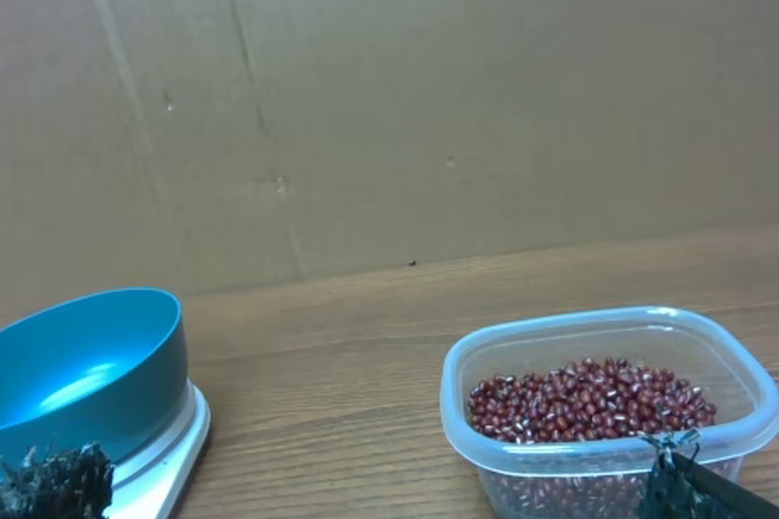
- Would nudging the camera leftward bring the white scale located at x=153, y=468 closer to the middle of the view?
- Yes
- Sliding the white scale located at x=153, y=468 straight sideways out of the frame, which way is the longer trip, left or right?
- Right
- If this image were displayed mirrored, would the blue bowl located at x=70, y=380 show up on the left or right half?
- Right
